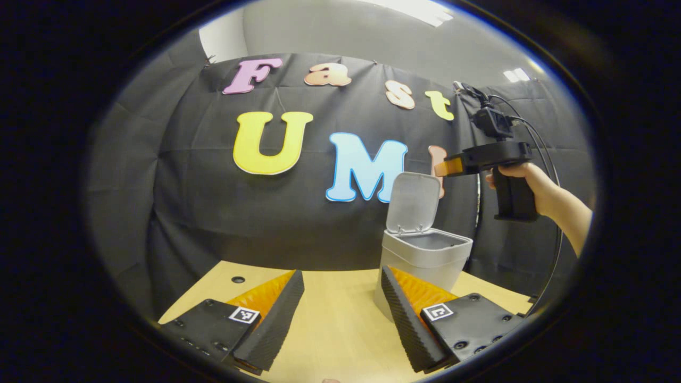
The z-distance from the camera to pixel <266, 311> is 7 cm.
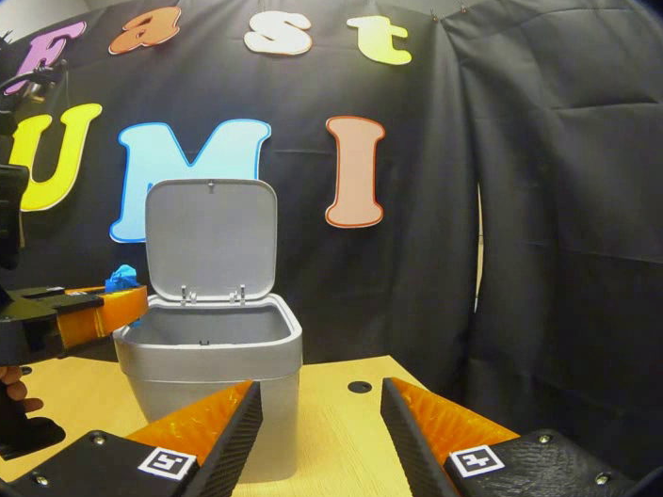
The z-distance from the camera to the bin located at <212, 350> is 24 cm.
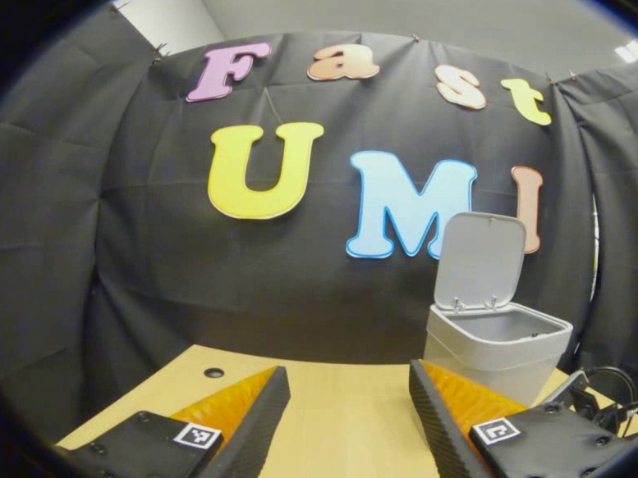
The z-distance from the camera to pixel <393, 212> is 74 cm.
